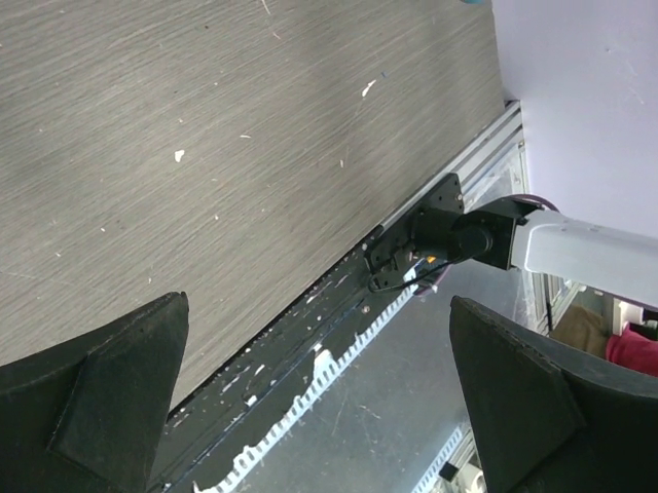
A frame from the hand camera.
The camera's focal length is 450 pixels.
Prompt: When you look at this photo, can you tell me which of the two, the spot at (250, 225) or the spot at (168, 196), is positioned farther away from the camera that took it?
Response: the spot at (250, 225)

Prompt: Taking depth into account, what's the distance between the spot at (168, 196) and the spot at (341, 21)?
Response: 25.2 centimetres

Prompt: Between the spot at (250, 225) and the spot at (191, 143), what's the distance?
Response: 9.3 centimetres

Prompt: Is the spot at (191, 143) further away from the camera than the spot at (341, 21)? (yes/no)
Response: no

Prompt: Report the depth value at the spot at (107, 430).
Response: 9.4 centimetres

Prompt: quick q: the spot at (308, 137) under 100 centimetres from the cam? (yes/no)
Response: yes

